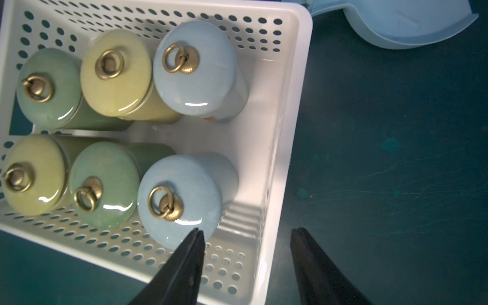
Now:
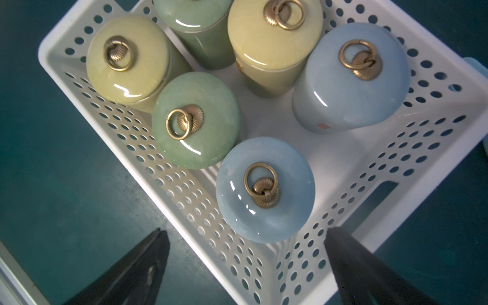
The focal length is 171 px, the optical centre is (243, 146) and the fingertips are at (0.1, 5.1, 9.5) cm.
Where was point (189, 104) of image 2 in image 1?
[86, 179]
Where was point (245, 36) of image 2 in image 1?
[100, 98]
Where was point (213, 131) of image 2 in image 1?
[114, 185]
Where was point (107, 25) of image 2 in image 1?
[4, 161]
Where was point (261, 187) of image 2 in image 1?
[164, 206]
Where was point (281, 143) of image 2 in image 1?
[168, 160]
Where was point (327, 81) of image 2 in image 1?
[176, 90]
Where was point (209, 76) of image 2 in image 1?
[94, 146]
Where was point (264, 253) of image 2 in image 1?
[247, 245]
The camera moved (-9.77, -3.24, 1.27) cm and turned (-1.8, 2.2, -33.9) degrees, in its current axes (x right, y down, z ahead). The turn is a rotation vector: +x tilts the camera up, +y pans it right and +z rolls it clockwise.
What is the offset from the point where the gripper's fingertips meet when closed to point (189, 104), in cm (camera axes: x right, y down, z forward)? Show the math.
Match in image 1: (86, 179)
Lens distortion: small
Without the rotation = (86, 179) rotated by (1.8, -2.2, 33.9) degrees = (83, 76)
Shift in x = 83 - 189 = -106 px
Pixels from centre = 83 - 243 = -160 px
Depth = (focal length · move right - pixels from centre · move ahead) / shift = (171 · (-9.77) - (-160) · 1.27) / (-106) = (-1670.67 - (-203.2)) / (-106) = -1467.47 / (-106) = 13.8 cm
Right of the camera ≈ -4.4 cm
Down from the camera ≈ -3.1 cm
Offset = (right, down, depth) - fingertips = (-4.4, -3.1, 13.8) - (0.1, 5.1, 9.5) = (-4.5, -8.2, 4.3) cm
Between the fingers? no
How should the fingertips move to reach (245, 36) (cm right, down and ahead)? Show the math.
Match in image 1: (100, 98)
Lens distortion: small
Without the rotation = (100, 98) rotated by (1.8, -2.2, 33.9) degrees = (142, 14)
Shift in x = 142 - 245 = -103 px
Pixels from centre = 142 - 243 = -101 px
Depth = (focal length · move right - pixels from centre · move ahead) / shift = (171 · (-9.77) - (-101) · 1.27) / (-103) = (-1670.67 - (-128.27)) / (-103) = -1542.4 / (-103) = 15.0 cm
Right of the camera ≈ 0.1 cm
Down from the camera ≈ -9.0 cm
Offset = (right, down, depth) - fingertips = (0.1, -9.0, 15.0) - (0.1, 5.1, 9.5) = (0.0, -14.1, 5.5) cm
Between the fingers? no
